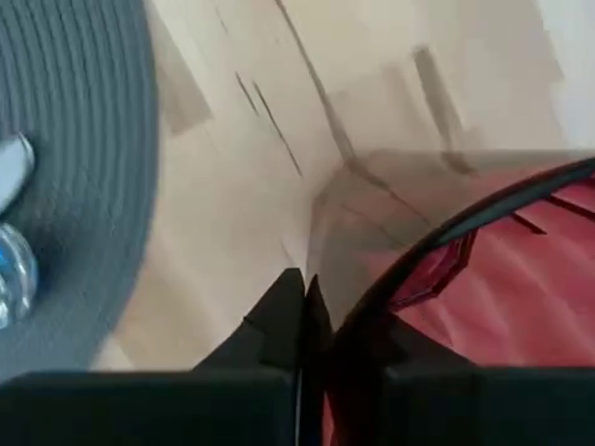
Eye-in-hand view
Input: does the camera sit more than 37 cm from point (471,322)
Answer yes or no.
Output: No
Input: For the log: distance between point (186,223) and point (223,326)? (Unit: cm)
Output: The direct distance between point (186,223) and point (223,326) works out to 4.9 cm.
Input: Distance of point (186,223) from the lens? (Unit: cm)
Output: The distance between the lens and point (186,223) is 16.5 cm.
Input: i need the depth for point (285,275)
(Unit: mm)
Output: The depth of point (285,275) is 98 mm.
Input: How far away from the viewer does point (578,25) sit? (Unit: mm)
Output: In this image, the depth of point (578,25) is roughly 162 mm.
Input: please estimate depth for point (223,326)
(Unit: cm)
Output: From where the picture was taken, point (223,326) is about 17.6 cm away.
